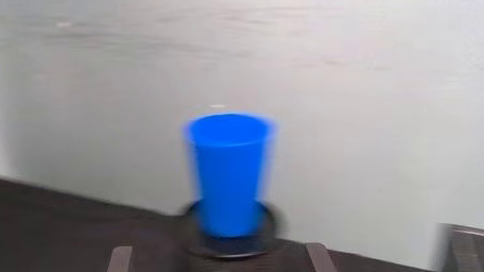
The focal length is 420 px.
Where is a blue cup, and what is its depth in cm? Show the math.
Location: (229, 208)
Edge pixels: (229, 114), (229, 237)
Size in the image = 237 - 114 = 123 px
Real size ≈ 9.6 cm
Depth = focal length * real size / size in the image = 420 * 9.6 / 123 = 32.8 cm
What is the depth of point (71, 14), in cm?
81.2
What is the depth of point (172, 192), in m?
0.878
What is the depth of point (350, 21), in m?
0.632
